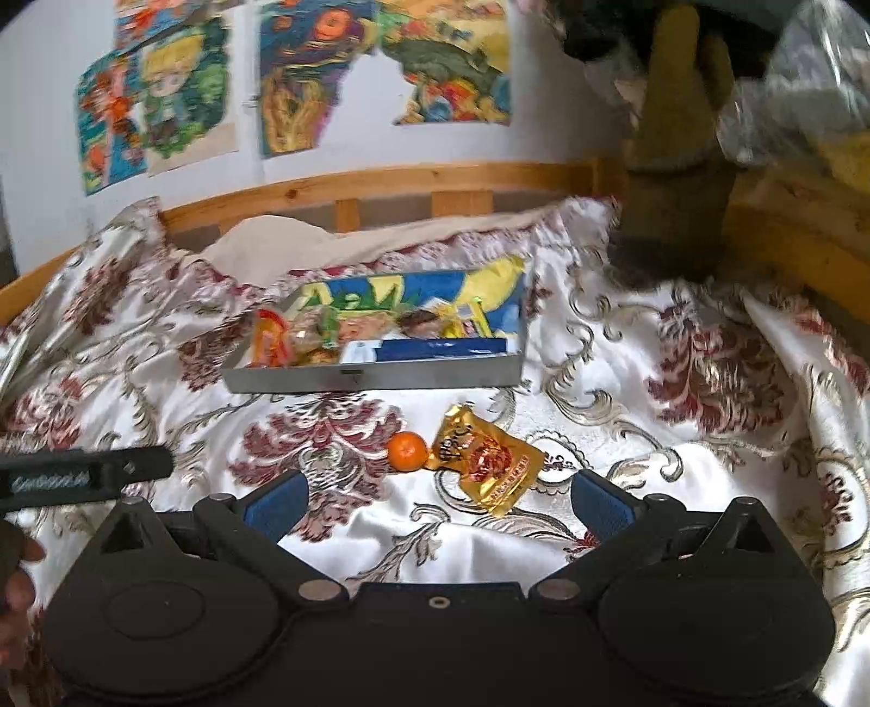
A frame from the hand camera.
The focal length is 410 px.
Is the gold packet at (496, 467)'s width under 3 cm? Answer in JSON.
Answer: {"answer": false}
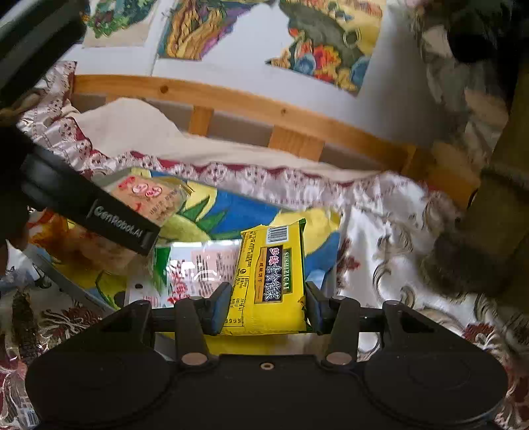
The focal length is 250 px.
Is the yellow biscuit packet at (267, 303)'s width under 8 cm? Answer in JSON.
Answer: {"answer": true}
